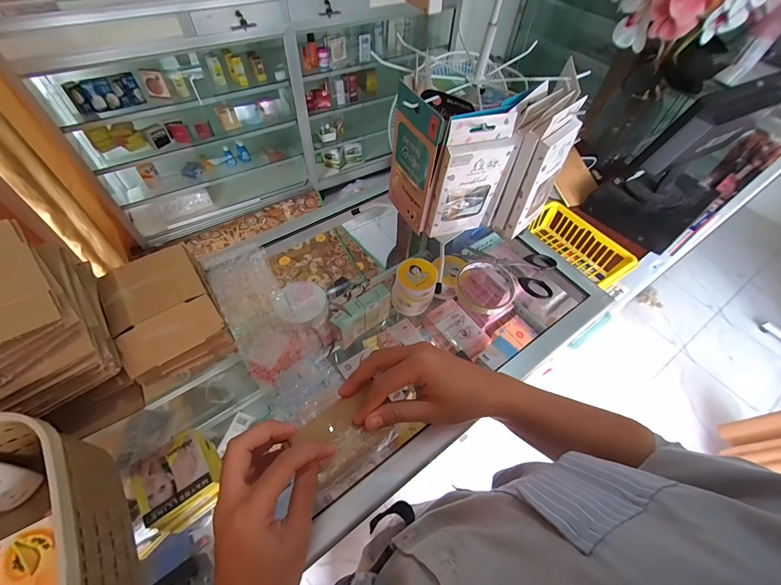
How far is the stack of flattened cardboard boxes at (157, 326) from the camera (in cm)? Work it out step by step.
Endpoints: (140, 258), (186, 373)
Physical span ≈ 14.5 cm
Apparent span = √((186 - 140)² + (373 - 258)²) = 124 px
Focal length ≈ 330 px
Distance = focal length · physical span / apparent span = 330 · 14.5 / 124 = 38.6 cm
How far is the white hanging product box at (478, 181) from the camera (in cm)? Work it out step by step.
Endpoints: (487, 141), (440, 241)
Physical span ≈ 11.8 cm
Apparent span = √((487 - 440)² + (241 - 141)²) = 110 px
Distance = focal length · physical span / apparent span = 330 · 11.8 / 110 = 35.4 cm
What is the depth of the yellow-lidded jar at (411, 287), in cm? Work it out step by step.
Endpoints: (414, 257), (414, 316)
Physical span ≈ 12.3 cm
Apparent span = 316 - 257 = 59 px
Distance = focal length · physical span / apparent span = 330 · 12.3 / 59 = 68.8 cm
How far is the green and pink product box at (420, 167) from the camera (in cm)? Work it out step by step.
Endpoints: (400, 82), (419, 233)
Physical span ≈ 16.7 cm
Apparent span = √((419 - 400)² + (233 - 82)²) = 152 px
Distance = focal length · physical span / apparent span = 330 · 16.7 / 152 = 36.3 cm
